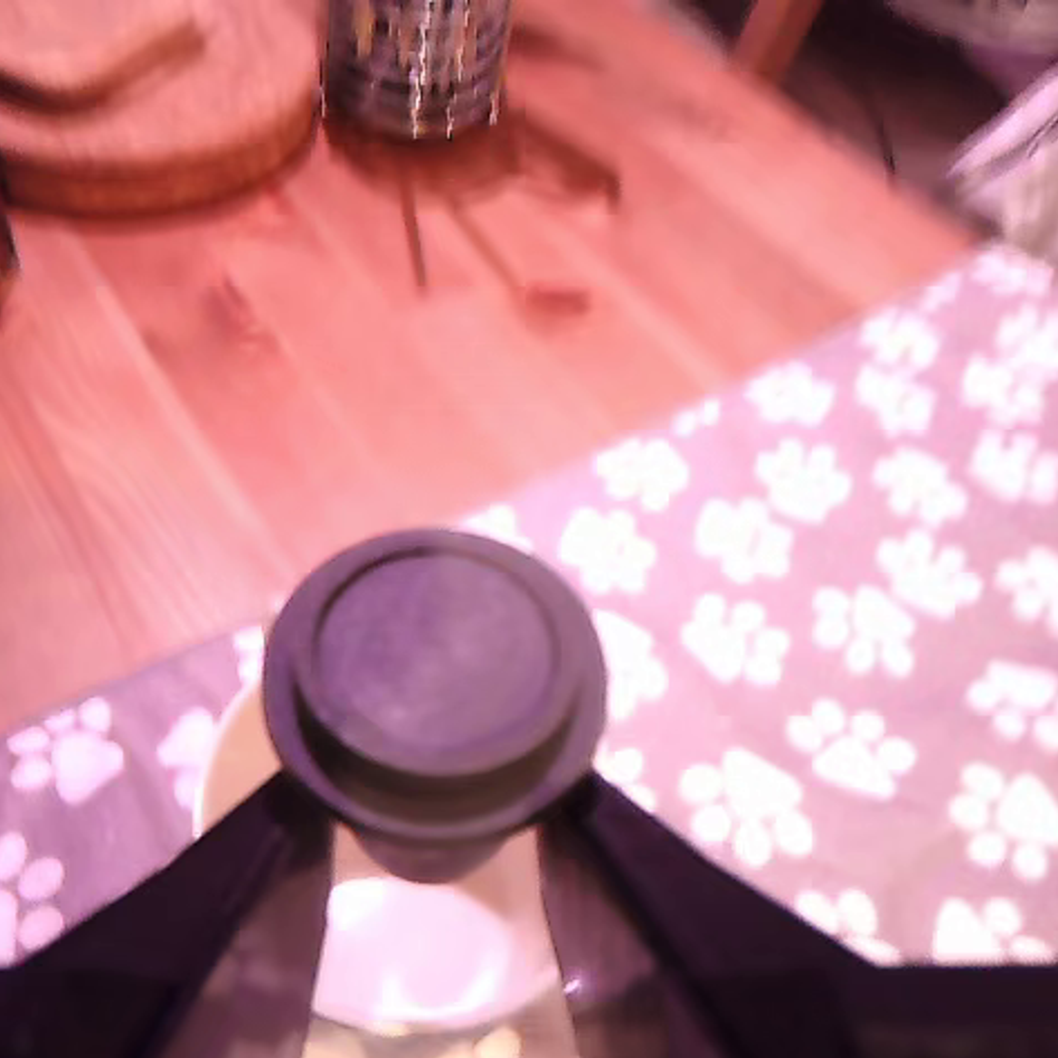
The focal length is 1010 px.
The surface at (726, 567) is 0 mm above the table.
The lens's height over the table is 261 mm.
